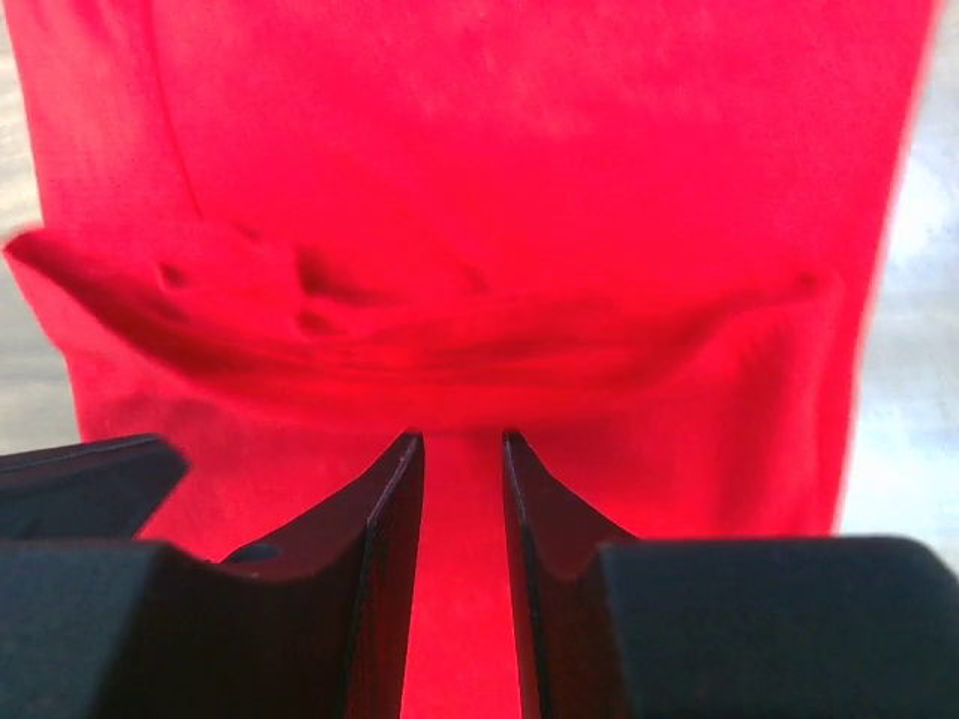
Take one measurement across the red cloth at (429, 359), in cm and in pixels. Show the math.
Actual size ≈ 24.6 cm
Edges: (68, 359), (856, 359)
Size in pixels = 856 - 68 = 788 px
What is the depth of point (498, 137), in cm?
15.9
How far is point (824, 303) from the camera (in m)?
0.14
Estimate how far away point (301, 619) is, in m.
0.05
